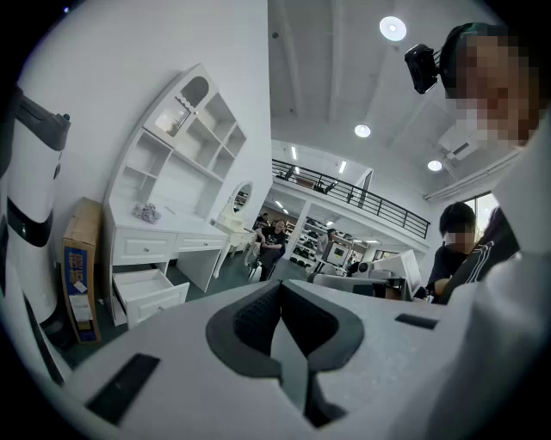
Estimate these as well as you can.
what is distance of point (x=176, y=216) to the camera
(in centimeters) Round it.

~100 centimeters.

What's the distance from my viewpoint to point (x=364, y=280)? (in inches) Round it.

~5 inches.

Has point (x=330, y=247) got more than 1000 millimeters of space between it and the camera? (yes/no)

Yes.

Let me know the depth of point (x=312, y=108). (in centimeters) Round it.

~381 centimeters.

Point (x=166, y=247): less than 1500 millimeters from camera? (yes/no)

Yes.

